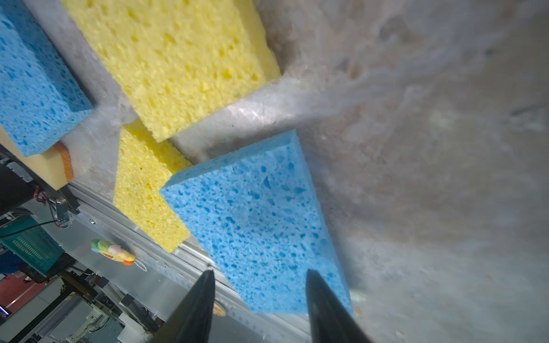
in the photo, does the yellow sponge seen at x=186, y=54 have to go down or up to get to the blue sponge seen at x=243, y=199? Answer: down
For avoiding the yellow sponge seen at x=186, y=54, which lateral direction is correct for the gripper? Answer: right
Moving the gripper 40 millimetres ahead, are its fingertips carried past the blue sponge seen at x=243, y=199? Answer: yes
